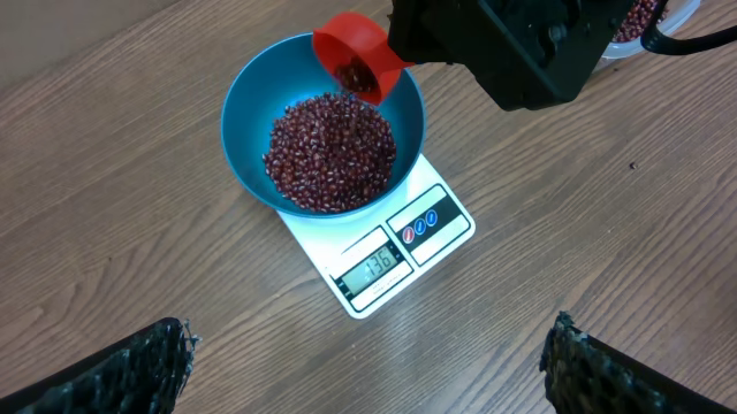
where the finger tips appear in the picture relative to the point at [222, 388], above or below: above
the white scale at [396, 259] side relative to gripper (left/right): right
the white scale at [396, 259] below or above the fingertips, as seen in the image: above
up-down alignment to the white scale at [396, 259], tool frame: down 5.1 inches
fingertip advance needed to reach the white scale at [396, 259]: 9.1 inches
